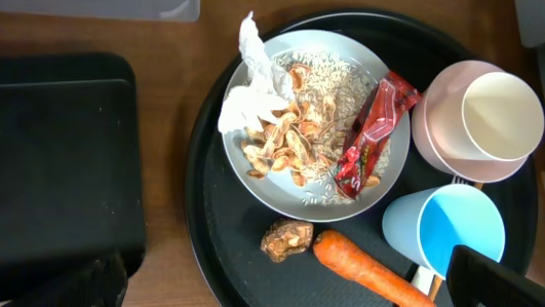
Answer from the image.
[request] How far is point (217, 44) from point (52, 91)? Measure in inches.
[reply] 6.1 in
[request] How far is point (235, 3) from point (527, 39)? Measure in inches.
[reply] 13.7 in
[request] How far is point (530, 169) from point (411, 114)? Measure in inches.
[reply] 5.8 in
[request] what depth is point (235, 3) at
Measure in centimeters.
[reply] 34.6 cm
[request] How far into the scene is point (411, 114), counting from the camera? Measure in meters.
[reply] 0.345 m
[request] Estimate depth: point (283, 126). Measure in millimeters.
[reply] 305 mm
